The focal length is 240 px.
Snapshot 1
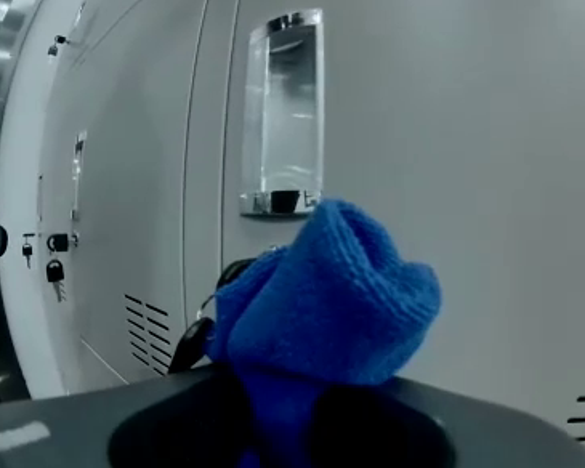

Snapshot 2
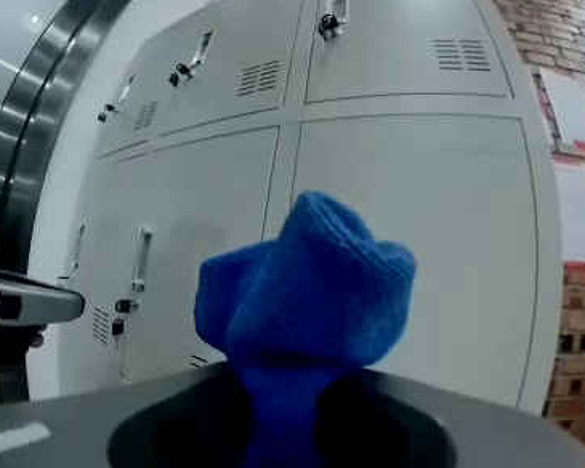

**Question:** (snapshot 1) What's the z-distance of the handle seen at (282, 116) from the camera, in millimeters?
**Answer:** 107 mm

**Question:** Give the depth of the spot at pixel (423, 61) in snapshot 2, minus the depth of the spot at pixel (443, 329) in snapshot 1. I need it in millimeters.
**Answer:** 174 mm

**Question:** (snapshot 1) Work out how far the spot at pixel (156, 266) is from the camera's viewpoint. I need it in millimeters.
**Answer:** 155 mm

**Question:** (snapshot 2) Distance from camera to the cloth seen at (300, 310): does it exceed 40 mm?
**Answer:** yes

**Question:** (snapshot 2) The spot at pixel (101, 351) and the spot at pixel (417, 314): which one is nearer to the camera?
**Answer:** the spot at pixel (417, 314)

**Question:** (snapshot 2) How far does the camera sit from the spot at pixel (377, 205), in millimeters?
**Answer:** 242 mm

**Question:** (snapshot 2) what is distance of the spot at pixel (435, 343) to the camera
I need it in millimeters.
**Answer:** 194 mm

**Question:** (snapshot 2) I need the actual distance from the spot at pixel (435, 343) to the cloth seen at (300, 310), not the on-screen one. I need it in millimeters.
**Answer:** 196 mm

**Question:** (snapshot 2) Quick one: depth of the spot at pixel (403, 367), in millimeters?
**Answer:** 200 mm

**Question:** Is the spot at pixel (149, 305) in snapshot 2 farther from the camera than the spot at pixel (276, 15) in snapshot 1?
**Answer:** yes

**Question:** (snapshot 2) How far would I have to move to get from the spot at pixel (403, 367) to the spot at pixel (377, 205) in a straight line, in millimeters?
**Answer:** 161 mm

